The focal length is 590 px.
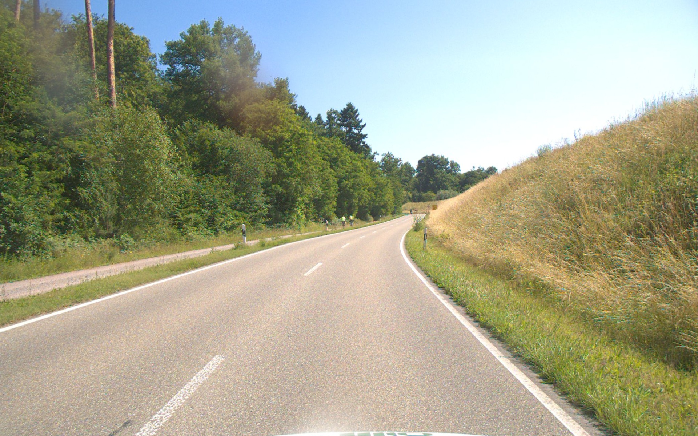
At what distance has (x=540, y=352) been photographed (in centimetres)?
621

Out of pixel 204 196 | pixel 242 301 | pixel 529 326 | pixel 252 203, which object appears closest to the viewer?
pixel 529 326

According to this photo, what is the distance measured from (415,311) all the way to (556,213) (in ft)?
27.0

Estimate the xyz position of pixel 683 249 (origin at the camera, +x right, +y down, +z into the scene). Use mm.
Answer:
(4953, 497, 8839)

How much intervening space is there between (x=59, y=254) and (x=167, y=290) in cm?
1321

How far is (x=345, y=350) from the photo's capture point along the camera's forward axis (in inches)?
266

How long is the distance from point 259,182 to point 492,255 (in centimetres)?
3701

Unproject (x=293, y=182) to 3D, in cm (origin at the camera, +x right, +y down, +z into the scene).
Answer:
(-582, -292, 5602)

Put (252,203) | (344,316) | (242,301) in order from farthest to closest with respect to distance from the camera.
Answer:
(252,203) → (242,301) → (344,316)

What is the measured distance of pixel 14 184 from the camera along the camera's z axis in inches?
820

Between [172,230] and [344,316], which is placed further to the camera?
[172,230]

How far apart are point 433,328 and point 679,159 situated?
29.5 feet

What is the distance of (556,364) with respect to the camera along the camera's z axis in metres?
5.85

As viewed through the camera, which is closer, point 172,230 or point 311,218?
point 172,230

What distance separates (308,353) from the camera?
6.67 meters

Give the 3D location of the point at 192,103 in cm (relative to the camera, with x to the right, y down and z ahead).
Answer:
(-2029, -1321, 7348)

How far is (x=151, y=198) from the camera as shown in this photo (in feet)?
105

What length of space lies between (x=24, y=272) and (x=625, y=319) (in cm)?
1791

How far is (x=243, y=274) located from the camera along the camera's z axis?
1469 centimetres

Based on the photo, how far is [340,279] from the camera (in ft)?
45.9

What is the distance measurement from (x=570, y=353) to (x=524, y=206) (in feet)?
49.6

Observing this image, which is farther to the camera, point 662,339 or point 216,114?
point 216,114

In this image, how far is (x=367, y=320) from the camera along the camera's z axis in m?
8.64
